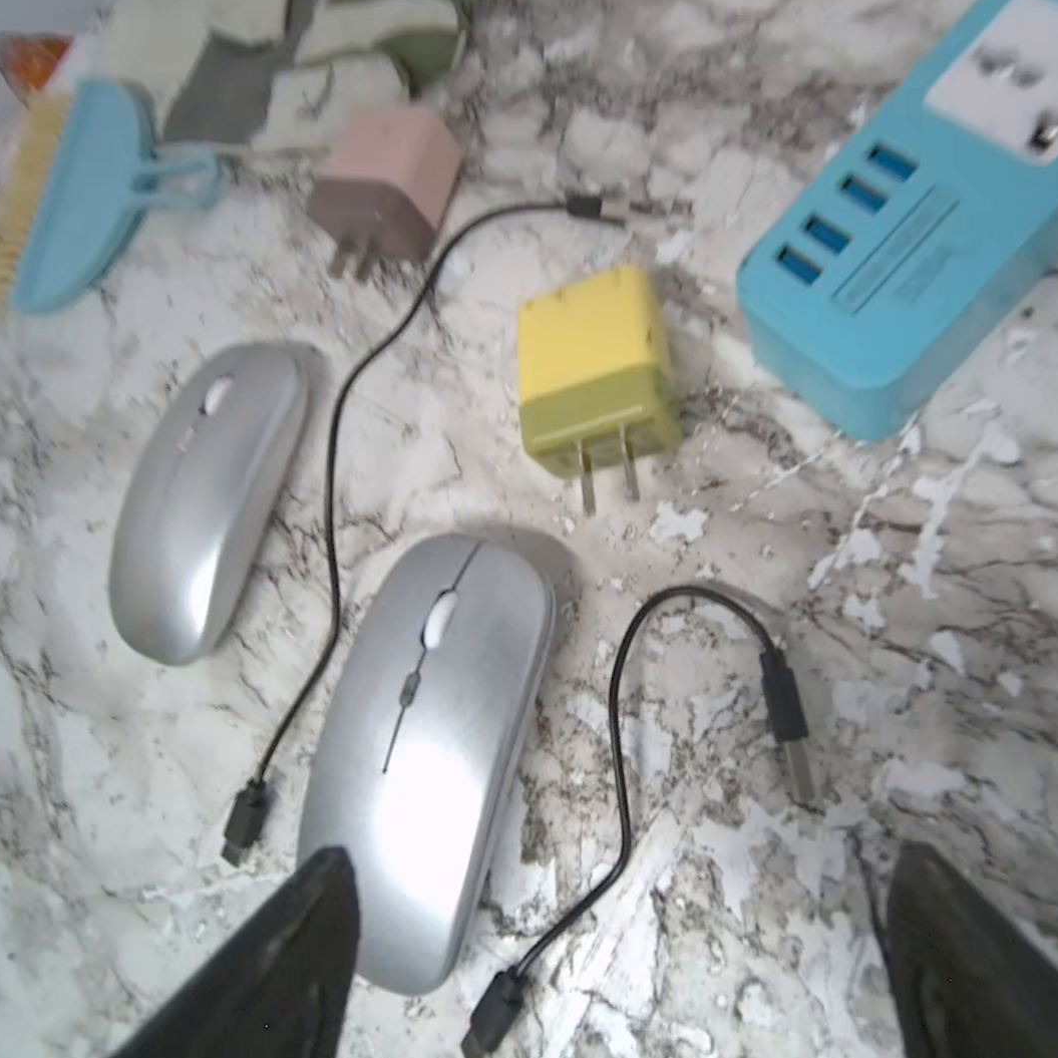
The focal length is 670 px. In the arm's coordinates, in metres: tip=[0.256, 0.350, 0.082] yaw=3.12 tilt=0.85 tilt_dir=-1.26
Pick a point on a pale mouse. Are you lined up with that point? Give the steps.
Pale mouse: pixel (428, 722)
Spot straight below the gripper: (716, 834)
Offset right in the image ≈ -0.067 m
Offset up in the image ≈ 0.024 m
Image right, in the arm's axes = (cos(yaw), sin(yaw)) = (cos(3.12), sin(3.12)) = (-1.000, 0.022)
Image up, in the arm's axes = (-sin(yaw), cos(yaw)) = (-0.022, -1.000)
Move = offset right × image right + offset up × image up = -0.067 × (-1.000, 0.022) + 0.024 × (-0.022, -1.000) = (0.066, -0.025) m
Goal = tip + move = (0.256, 0.350) + (0.066, -0.025) = (0.322, 0.325) m
Length of the move = √(0.066² + (-0.025)²) = 0.071 m
Lined up (within 0.02 m)? 0.071 ≥ 0.02, so no
